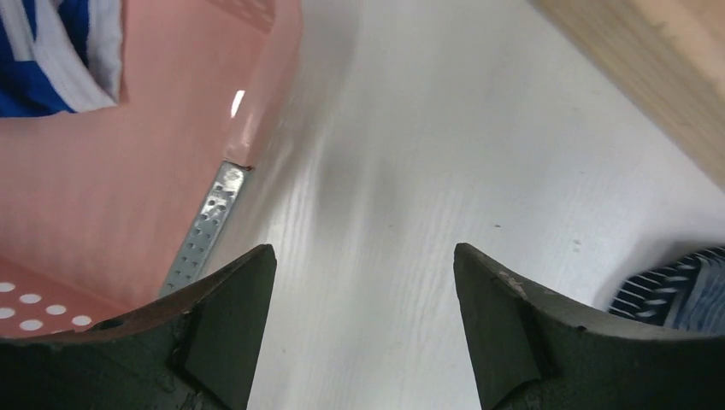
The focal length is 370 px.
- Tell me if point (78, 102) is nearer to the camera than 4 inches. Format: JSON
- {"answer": false}
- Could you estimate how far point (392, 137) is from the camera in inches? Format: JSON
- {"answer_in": 8.5}
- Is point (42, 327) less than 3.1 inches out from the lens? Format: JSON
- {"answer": false}
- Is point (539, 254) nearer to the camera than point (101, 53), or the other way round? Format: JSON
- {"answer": "point (101, 53)"}
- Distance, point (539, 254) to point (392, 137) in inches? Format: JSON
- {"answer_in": 4.7}
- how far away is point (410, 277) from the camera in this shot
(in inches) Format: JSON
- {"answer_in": 9.2}
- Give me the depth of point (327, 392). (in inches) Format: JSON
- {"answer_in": 9.8}
